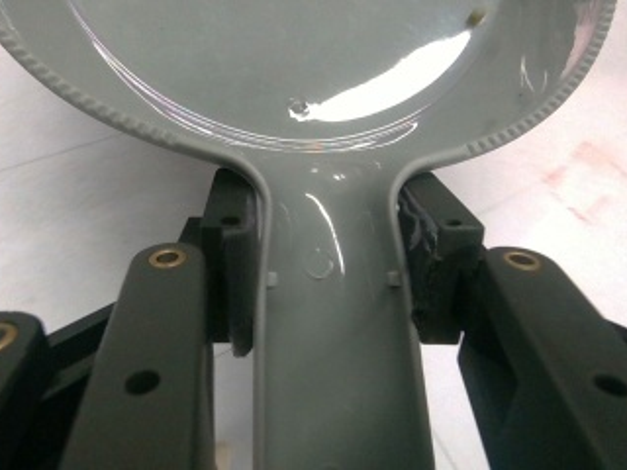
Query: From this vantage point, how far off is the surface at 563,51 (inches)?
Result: Roughly 4.2 inches.
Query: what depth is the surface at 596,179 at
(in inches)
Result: 7.7 inches, roughly.
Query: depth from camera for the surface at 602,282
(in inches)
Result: Looks like 6.8 inches.
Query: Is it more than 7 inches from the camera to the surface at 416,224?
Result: No.
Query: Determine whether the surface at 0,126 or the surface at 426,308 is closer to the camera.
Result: The surface at 426,308, I think.
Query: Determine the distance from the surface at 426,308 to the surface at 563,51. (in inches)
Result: It's about 2.9 inches.
